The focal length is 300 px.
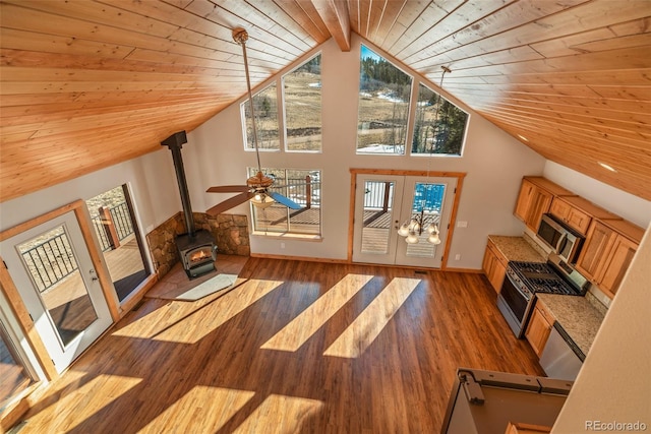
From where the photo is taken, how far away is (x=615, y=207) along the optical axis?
3.70 metres

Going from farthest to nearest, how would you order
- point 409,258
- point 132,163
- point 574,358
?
1. point 409,258
2. point 132,163
3. point 574,358

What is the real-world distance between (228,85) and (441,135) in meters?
3.63

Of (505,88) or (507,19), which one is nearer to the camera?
(507,19)

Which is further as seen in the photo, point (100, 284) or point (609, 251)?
point (100, 284)

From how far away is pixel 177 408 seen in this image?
3.50m

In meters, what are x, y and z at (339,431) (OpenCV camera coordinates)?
(0.15, 2.36, 3.28)

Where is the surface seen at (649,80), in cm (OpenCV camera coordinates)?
(135, -57, 124)

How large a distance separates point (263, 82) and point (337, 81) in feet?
4.30

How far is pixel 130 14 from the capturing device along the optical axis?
1.53 metres

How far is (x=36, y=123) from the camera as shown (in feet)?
6.99

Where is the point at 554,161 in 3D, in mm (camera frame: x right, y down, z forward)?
(3612, -881, 4695)

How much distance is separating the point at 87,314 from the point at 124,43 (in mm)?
4386

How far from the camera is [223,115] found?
5.54 meters

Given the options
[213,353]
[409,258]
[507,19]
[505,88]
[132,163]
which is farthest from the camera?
[409,258]

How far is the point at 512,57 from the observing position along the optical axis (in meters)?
1.77

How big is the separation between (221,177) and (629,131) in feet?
18.9

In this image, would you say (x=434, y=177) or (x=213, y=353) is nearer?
(x=213, y=353)

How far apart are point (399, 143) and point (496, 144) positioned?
1623 millimetres

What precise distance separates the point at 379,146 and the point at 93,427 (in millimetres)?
5556

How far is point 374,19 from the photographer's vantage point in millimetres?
2949

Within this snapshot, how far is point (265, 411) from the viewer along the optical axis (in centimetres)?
349

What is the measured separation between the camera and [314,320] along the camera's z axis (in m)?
4.83
